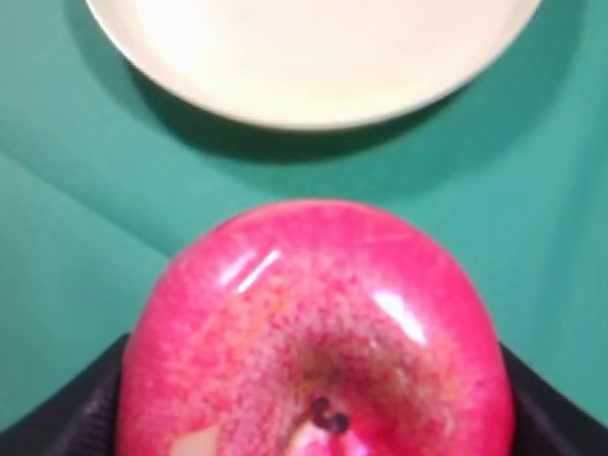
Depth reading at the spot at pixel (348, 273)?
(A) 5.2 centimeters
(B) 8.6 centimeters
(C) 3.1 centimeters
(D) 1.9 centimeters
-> B
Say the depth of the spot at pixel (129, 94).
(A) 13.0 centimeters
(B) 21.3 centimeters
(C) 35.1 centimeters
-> B
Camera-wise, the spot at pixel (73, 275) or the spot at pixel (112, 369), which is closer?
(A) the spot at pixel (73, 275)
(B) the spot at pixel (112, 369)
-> B
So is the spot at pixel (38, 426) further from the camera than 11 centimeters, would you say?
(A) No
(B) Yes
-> A
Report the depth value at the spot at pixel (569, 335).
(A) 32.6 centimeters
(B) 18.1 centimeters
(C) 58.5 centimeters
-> B
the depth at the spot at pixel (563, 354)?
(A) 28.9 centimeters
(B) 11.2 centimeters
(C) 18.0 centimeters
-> C
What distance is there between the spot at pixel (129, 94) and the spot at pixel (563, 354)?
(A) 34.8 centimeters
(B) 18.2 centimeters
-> B
